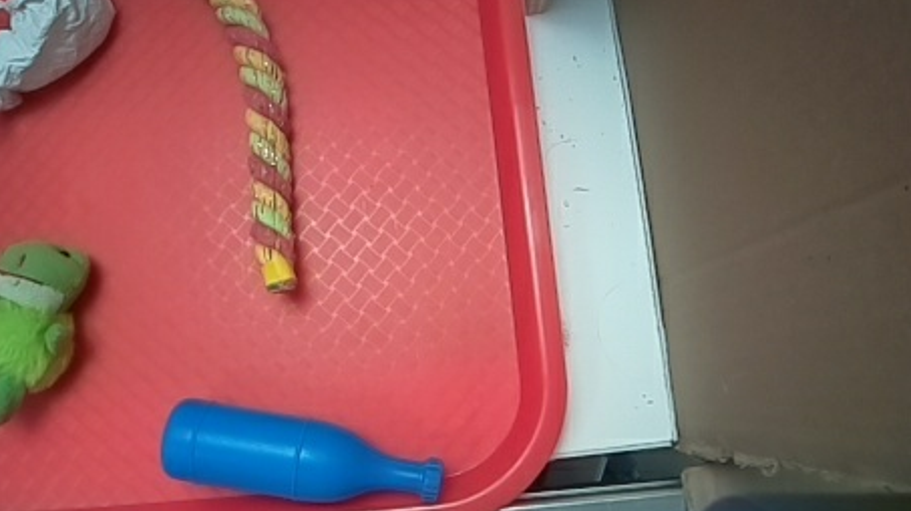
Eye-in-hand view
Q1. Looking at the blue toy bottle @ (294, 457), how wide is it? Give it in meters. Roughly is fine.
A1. 0.03

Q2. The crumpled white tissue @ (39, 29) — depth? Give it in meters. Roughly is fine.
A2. 0.27

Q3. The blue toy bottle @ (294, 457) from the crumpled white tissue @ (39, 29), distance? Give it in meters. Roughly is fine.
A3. 0.21

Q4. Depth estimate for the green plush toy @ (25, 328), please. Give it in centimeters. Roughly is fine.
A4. 26

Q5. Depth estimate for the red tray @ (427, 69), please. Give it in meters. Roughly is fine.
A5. 0.30

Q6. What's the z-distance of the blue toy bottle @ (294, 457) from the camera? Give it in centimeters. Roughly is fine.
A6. 26

